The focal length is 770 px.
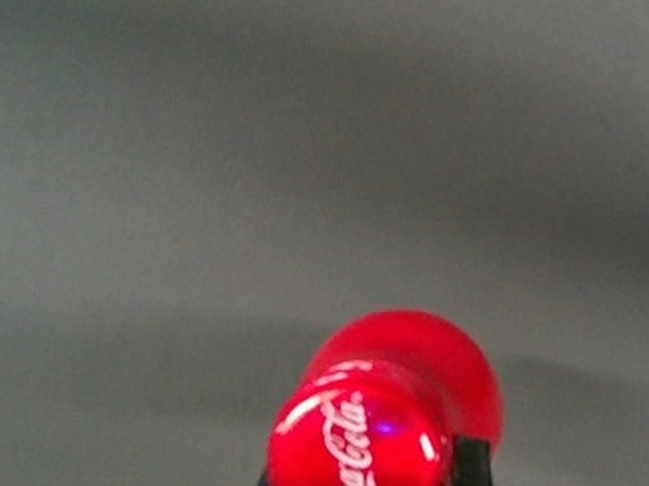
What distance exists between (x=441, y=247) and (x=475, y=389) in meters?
0.236

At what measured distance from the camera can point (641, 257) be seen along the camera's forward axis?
39.0 centimetres

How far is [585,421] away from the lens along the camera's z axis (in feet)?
1.285

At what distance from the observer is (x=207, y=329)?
0.416 m

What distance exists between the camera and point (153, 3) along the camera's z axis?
42.3 centimetres

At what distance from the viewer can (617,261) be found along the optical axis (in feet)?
1.285

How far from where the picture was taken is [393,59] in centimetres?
40.8

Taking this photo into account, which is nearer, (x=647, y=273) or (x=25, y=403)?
(x=647, y=273)

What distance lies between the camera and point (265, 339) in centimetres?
41.2

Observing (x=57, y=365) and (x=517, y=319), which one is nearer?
(x=517, y=319)

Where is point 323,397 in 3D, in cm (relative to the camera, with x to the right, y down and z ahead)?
(0.0, 2.3, 11.9)

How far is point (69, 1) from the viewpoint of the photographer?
429 millimetres

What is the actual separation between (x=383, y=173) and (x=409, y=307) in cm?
7.2

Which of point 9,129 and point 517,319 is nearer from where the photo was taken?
point 517,319

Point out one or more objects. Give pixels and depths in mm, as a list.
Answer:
- table (371, 77): 409 mm
- coke bottle (371, 449): 116 mm

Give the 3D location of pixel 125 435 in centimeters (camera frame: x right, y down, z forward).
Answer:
(-10.2, 10.0, 42.0)

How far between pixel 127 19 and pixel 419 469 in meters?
0.366

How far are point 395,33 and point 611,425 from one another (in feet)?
0.776
